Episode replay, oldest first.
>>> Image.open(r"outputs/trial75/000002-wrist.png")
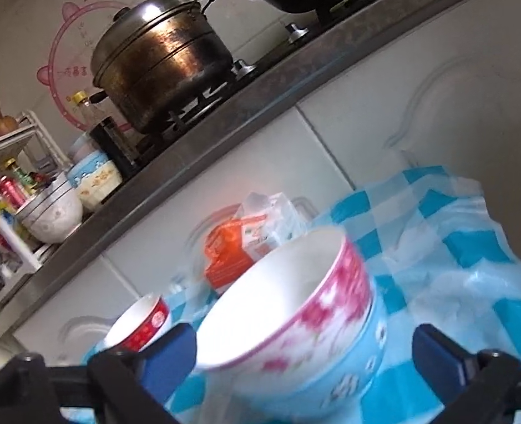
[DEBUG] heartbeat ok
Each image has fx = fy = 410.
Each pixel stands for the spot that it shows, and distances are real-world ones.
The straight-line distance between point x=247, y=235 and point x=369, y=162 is 18.3 centimetres.
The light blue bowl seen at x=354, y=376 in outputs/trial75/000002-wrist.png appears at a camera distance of 21.2 centimetres.
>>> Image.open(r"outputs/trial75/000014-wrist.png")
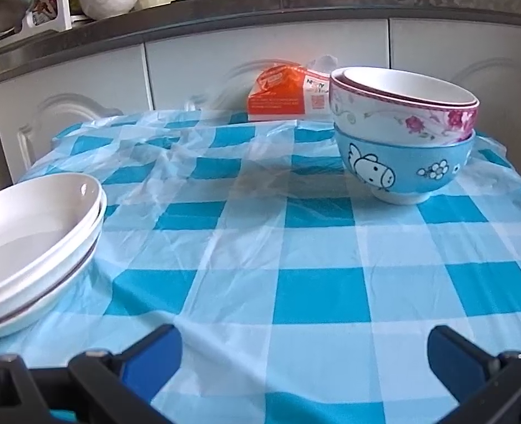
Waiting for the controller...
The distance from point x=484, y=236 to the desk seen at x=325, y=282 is 12.5 centimetres.
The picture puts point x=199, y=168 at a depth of 42.5 centimetres.
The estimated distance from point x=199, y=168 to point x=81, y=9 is 48.7 centimetres.
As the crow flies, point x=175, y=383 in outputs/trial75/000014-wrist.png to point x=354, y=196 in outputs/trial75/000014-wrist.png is 21.7 centimetres.
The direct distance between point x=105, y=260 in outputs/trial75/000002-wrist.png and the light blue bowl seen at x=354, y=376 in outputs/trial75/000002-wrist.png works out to 52.4 centimetres.
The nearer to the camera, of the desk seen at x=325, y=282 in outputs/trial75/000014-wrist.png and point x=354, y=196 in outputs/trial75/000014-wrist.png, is the desk seen at x=325, y=282 in outputs/trial75/000014-wrist.png.
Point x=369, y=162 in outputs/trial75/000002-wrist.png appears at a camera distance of 51.9 centimetres.
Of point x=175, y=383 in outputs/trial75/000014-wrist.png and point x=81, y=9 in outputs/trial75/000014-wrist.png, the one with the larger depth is point x=81, y=9 in outputs/trial75/000014-wrist.png.
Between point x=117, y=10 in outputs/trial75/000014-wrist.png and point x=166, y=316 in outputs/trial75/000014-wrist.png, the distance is 61.7 centimetres.
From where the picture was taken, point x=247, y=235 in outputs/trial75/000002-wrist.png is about 48.6 centimetres away.
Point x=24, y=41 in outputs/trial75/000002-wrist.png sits 100.4 centimetres from the camera.
